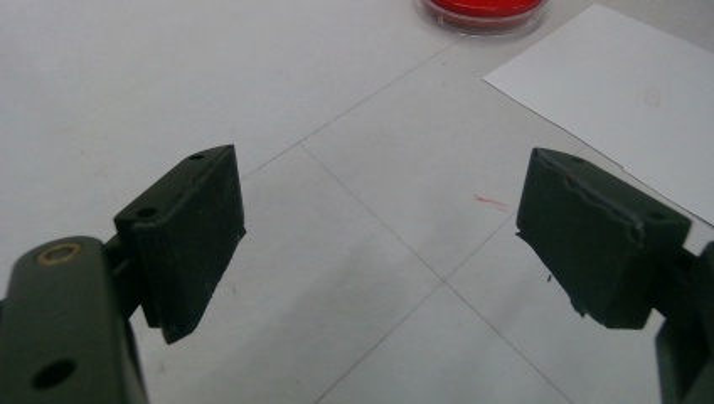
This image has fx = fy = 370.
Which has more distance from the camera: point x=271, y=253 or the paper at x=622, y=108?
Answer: The paper at x=622, y=108.
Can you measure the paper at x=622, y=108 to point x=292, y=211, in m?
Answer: Approx. 0.167 metres.
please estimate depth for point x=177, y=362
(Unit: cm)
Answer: Approx. 12.3 centimetres.
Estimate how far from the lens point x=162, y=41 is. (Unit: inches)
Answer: Approx. 8.8 inches.
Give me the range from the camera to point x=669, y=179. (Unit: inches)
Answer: Approx. 6.1 inches.
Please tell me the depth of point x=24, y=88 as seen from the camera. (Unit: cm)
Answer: Approx. 20.3 centimetres.
